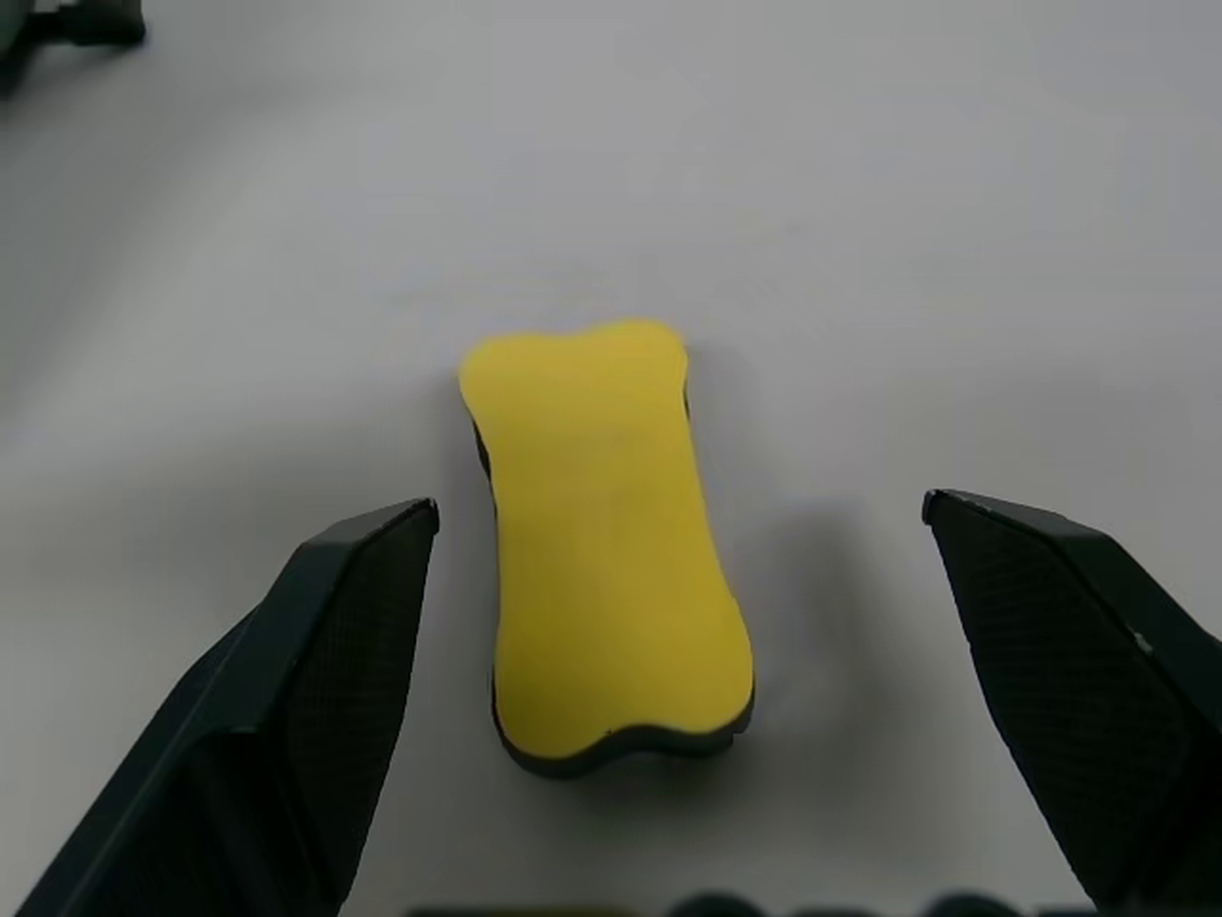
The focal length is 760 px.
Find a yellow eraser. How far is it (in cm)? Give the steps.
Location: (602, 545)
Opposite edges: (497, 560), (712, 534)
Apparent span = sqrt((712 - 497)**2 + (560 - 534)**2) = 217 px
True span ~ 3.0 cm
Distance = focal length * true span / apparent span = 760 * 3.0 / 217 = 10.5 cm
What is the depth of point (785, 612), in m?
0.11
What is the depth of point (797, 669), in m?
0.11
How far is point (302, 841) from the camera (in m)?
0.06
